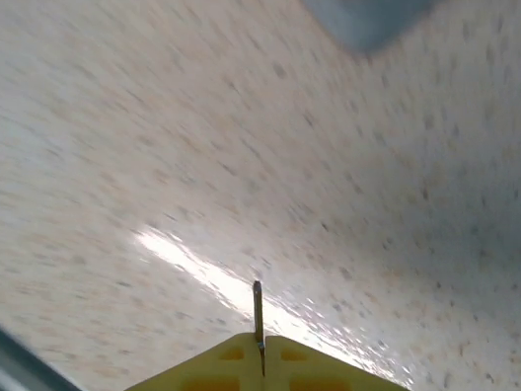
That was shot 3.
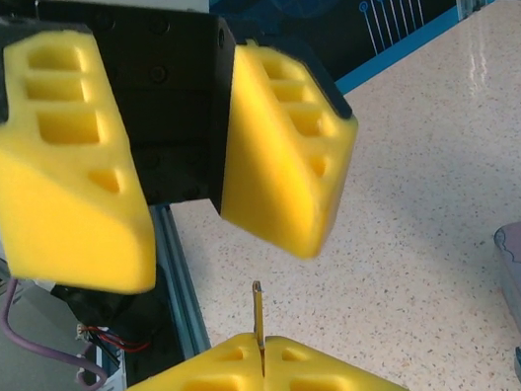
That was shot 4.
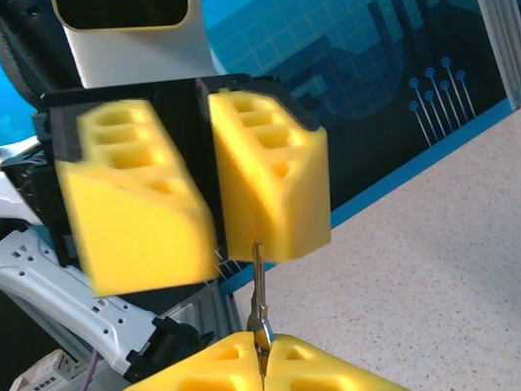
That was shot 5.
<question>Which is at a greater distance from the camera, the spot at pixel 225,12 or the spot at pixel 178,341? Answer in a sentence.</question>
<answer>As for the spot at pixel 225,12 and the spot at pixel 178,341, the farther away is the spot at pixel 225,12.</answer>
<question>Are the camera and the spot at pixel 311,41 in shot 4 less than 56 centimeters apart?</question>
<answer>no</answer>
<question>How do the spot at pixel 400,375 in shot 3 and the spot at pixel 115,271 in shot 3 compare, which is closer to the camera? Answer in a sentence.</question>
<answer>Of the spot at pixel 400,375 in shot 3 and the spot at pixel 115,271 in shot 3, the one in front from the camera's view is the spot at pixel 400,375 in shot 3.</answer>
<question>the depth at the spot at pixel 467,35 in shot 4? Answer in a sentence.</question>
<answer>The spot at pixel 467,35 in shot 4 lies at roughly 67.0 centimeters from the camera.</answer>
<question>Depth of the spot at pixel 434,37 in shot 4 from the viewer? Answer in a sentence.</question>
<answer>The spot at pixel 434,37 in shot 4 sits 74.2 centimeters from the camera.</answer>
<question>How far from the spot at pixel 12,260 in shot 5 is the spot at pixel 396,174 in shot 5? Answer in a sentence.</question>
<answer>The distance separating the spot at pixel 396,174 in shot 5 and the spot at pixel 12,260 in shot 5 is roughly 66.7 centimeters.</answer>
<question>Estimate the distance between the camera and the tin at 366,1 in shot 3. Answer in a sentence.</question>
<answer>The tin at 366,1 in shot 3 sits 15.3 centimeters from the camera.</answer>
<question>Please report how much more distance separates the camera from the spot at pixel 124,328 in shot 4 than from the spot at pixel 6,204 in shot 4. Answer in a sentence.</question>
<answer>The range offset of the spot at pixel 124,328 in shot 4 beyond the spot at pixel 6,204 in shot 4 is 36.6 centimeters.</answer>
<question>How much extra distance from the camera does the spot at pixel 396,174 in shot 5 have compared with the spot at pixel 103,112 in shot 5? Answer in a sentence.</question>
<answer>The difference in camera distance, the spot at pixel 396,174 in shot 5 minus the spot at pixel 103,112 in shot 5, is 67.4 centimeters.</answer>
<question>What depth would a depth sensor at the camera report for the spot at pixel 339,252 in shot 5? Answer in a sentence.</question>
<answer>The spot at pixel 339,252 in shot 5 is at a depth of 64.6 centimeters.</answer>
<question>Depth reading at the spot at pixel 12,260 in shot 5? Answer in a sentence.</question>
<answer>Looking through the camera, the spot at pixel 12,260 in shot 5 is about 40.8 centimeters away.</answer>
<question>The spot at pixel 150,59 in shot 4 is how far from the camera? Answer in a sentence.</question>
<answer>From the look of it, the spot at pixel 150,59 in shot 4 is 12.6 centimeters from the camera.</answer>
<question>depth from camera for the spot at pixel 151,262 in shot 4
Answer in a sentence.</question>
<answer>The z-distance from the camera to the spot at pixel 151,262 in shot 4 is 6.9 centimeters.</answer>
